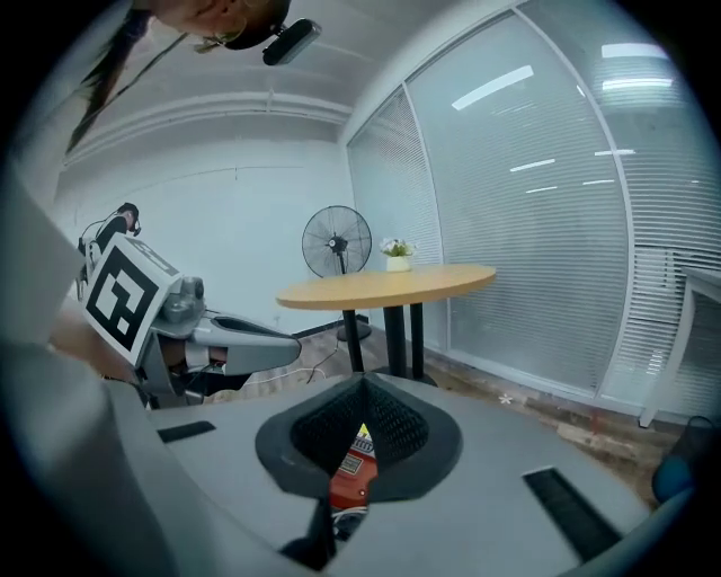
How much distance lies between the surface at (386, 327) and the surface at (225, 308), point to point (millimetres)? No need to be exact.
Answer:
1741 mm
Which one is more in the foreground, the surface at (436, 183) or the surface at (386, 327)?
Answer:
The surface at (386, 327)
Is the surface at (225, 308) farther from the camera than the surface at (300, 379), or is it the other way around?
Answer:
The surface at (225, 308)
